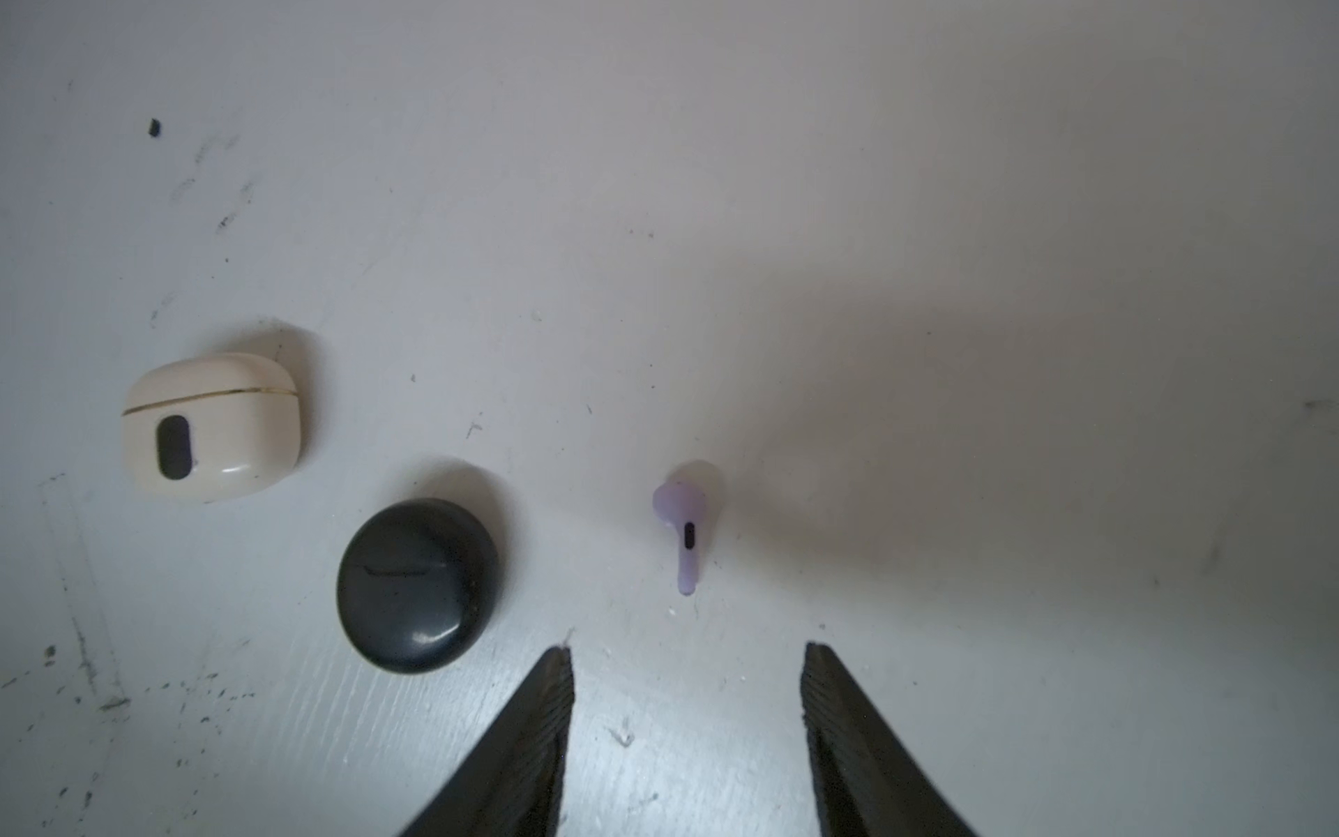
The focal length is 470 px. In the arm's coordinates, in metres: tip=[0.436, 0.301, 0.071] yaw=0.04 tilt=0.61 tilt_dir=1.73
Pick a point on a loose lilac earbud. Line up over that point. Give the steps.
Loose lilac earbud: at (686, 525)
Spot straight below the gripper: (695, 598)
Error right in the image ≈ -0.002 m
Error up in the image ≈ 0.023 m
Image right, in the arm's axes = (cos(yaw), sin(yaw)) = (cos(0.04), sin(0.04)) = (0.999, 0.040)
Image up, in the arm's axes = (-sin(yaw), cos(yaw)) = (-0.040, 0.999)
Move = error right * image right + error up * image up = -0.002 * (0.999, 0.040) + 0.023 * (-0.040, 0.999) = (-0.003, 0.023) m
Target = tip + move = (0.436, 0.301) + (-0.003, 0.023) = (0.433, 0.324) m
Distance to move = sqrt((-0.003)^2 + 0.023^2) = 0.023 m
Already lined up (within 0.02 m)? 0.023 >= 0.02, so no
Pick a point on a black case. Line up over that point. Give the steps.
Black case: at (417, 584)
Spot straight below the gripper: (695, 598)
Error right in the image ≈ -0.083 m
Error up in the image ≈ 0.007 m
Image right, in the arm's axes = (cos(yaw), sin(yaw)) = (cos(0.04), sin(0.04)) = (0.999, 0.040)
Image up, in the arm's axes = (-sin(yaw), cos(yaw)) = (-0.040, 0.999)
Move = error right * image right + error up * image up = -0.083 * (0.999, 0.040) + 0.007 * (-0.040, 0.999) = (-0.083, 0.004) m
Target = tip + move = (0.436, 0.301) + (-0.083, 0.004) = (0.353, 0.305) m
Distance to move = sqrt((-0.083)^2 + 0.004^2) = 0.083 m
Already lined up (within 0.02 m)? 0.083 >= 0.02, so no
